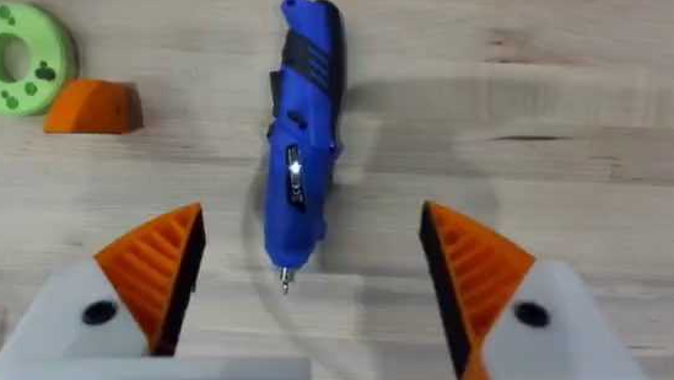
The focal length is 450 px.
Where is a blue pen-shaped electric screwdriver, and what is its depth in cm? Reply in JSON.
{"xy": [307, 81], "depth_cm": 32.6}
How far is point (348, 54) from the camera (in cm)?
36.0
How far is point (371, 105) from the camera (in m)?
0.364
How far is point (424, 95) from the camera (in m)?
0.361
